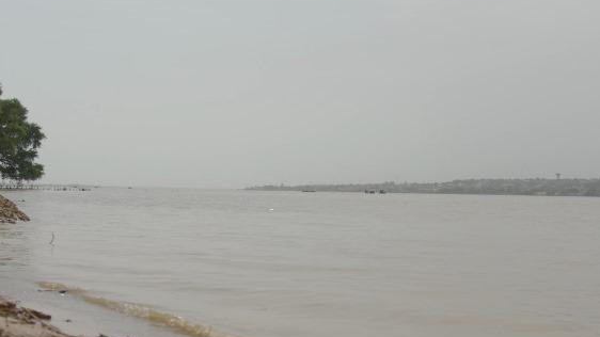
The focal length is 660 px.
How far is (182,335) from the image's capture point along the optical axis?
6.12m

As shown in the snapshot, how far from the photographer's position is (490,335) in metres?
6.89

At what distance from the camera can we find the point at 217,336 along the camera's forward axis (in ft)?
19.8

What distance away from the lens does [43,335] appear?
15.7 ft

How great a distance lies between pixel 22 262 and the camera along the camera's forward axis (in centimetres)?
1052

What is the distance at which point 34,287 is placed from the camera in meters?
8.20

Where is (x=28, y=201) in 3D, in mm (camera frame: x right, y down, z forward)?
(-18128, 2137, 42266)

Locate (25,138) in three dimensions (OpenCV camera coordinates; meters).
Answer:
(-24.77, -2.81, 57.30)

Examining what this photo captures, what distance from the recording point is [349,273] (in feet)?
36.5

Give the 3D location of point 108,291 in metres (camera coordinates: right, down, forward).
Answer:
(-2.50, 1.61, 8.35)

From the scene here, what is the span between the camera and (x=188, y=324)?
6474 mm

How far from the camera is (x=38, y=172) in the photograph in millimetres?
58686
